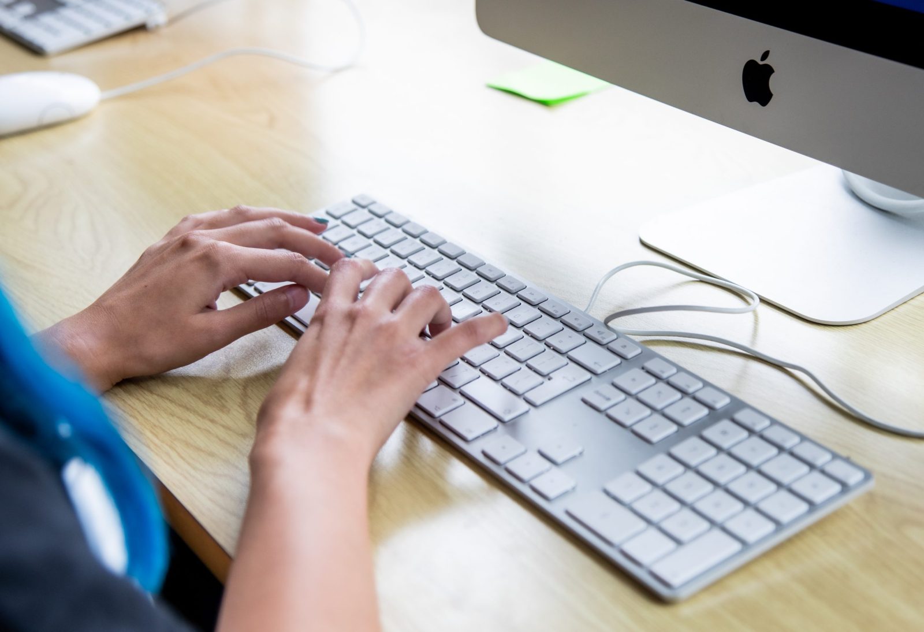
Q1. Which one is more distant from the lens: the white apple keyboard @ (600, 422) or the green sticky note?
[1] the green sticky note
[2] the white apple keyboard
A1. [1]

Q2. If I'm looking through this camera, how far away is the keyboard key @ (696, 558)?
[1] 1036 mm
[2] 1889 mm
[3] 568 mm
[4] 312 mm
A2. [3]

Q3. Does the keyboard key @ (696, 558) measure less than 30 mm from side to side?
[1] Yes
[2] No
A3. [1]

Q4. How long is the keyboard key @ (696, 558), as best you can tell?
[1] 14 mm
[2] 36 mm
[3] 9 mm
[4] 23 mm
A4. [2]

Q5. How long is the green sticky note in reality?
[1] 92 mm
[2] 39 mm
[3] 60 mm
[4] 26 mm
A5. [1]

